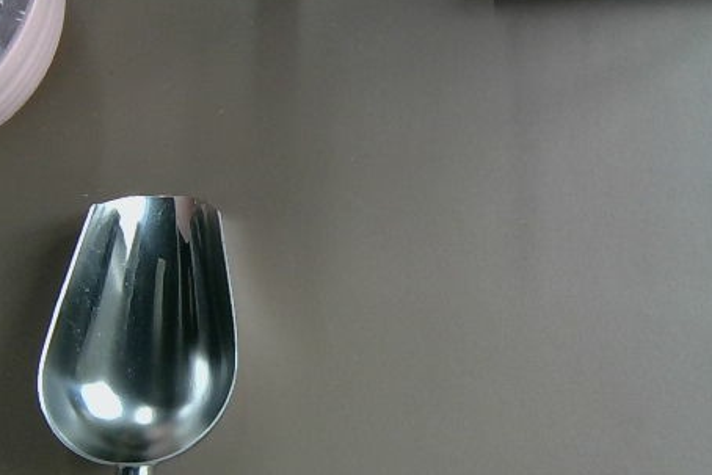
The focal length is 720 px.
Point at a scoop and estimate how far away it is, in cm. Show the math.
Pixel: (138, 342)
Opposite edges: (36, 389), (197, 443)
Span in the image = √((197 - 36)² + (443 - 389)²) = 170 px
Real span ≈ 8.3 cm
Distance = focal length × real span / span in the image = 720 × 8.3 / 170 = 35.2 cm
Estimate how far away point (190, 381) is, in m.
0.38
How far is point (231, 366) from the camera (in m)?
0.37
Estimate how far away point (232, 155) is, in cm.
41.7
